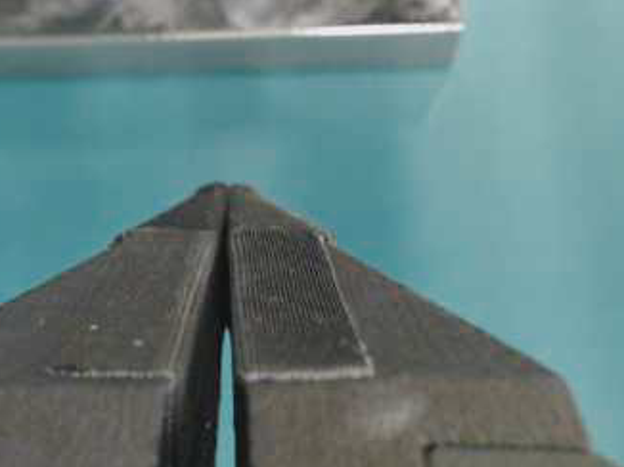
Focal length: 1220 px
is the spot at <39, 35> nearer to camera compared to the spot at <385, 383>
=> no
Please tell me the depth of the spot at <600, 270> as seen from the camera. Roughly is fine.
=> approx. 31 centimetres
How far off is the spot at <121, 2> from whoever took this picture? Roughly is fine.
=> approx. 31 centimetres
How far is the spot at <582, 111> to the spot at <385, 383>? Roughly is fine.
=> approx. 25 centimetres
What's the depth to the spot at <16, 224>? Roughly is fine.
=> approx. 31 centimetres
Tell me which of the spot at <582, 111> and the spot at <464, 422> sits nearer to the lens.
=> the spot at <464, 422>
